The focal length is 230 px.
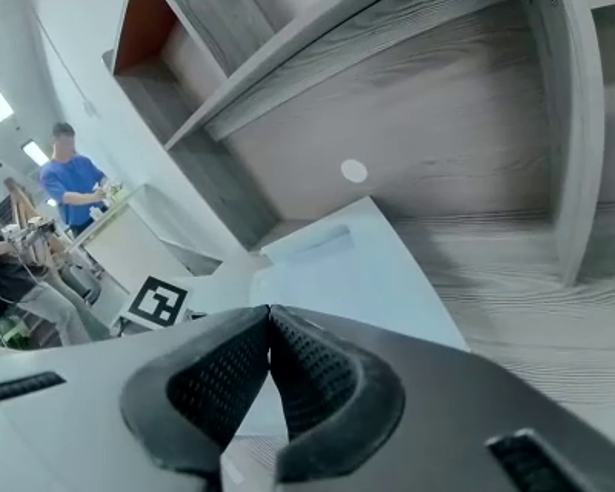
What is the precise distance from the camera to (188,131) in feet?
1.15

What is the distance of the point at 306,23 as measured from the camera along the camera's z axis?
13.2 centimetres

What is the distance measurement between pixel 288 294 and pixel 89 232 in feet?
3.12

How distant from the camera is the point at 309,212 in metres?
0.56

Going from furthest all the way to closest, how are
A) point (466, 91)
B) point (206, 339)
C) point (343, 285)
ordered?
point (343, 285), point (466, 91), point (206, 339)

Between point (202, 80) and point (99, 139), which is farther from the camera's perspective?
point (99, 139)

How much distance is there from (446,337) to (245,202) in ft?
1.69

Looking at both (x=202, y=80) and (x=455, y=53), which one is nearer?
(x=455, y=53)

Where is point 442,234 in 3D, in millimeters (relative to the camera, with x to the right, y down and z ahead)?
(213, -12, 352)

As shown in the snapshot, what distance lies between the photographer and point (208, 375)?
7.3 cm

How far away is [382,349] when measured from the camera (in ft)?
0.27

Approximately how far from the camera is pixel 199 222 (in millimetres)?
1095

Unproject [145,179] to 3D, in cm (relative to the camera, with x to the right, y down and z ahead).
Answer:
(-95.8, -36.6, 113.4)

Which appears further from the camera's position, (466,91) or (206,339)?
(466,91)

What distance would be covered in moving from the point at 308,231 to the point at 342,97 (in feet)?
0.81

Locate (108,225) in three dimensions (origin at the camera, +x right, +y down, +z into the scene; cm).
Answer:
(-87.3, -5.4, 81.2)

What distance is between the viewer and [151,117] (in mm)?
385

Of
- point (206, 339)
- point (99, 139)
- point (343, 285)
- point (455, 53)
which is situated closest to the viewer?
point (206, 339)

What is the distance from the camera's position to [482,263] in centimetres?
28.7

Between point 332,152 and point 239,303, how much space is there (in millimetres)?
348

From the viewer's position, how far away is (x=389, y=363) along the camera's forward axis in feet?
0.24

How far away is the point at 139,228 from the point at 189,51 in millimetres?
877

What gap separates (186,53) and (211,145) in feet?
0.73
